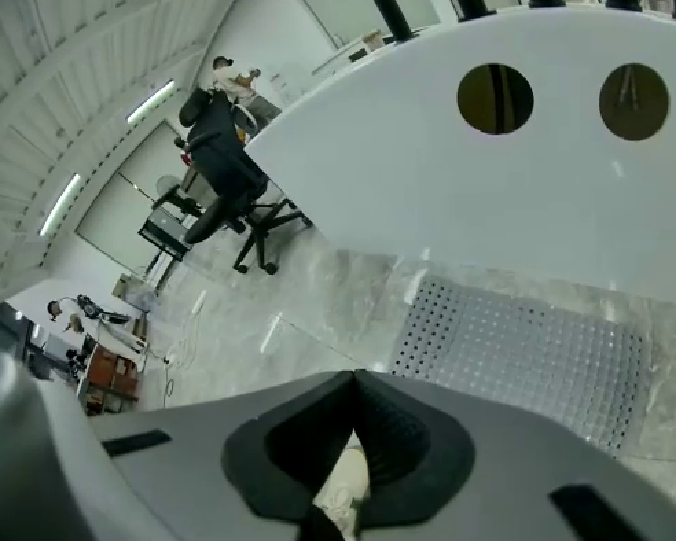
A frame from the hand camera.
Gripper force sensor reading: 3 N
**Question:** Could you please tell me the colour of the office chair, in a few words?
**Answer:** It's black.

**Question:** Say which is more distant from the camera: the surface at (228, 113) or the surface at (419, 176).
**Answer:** The surface at (228, 113) sits farther back.

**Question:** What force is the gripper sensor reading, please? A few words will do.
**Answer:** 3 N

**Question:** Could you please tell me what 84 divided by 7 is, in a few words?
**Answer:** It's 12.

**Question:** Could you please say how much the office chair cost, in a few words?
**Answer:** Sorry, the photo can't show that.

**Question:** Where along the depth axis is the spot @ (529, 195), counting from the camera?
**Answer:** 10.8 in or so.

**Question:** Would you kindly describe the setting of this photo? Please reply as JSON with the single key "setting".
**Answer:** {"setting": "indoor workshop or lab-like space"}

